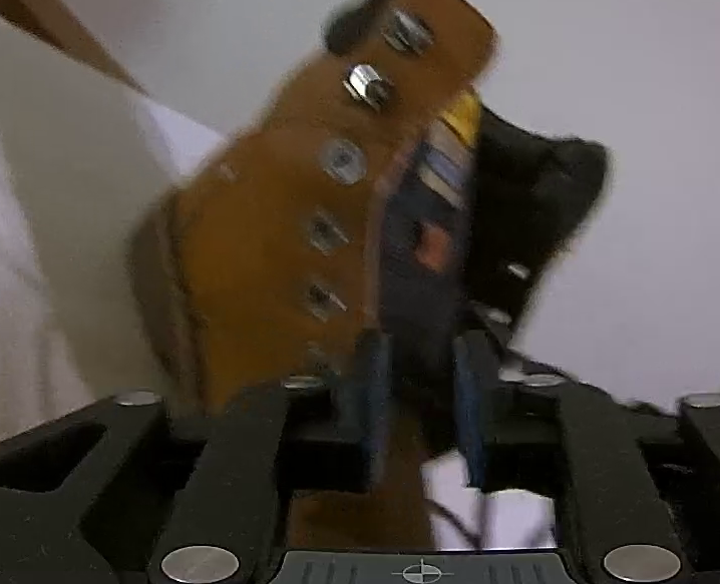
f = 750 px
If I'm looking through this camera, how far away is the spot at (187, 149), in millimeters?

Approximately 445 mm.

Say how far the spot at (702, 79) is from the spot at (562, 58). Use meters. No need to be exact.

Best guess: 0.35 m.

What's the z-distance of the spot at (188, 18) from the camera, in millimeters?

It's about 1657 mm away.

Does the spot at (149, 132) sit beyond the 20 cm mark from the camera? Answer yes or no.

Yes

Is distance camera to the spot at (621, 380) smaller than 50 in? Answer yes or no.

No

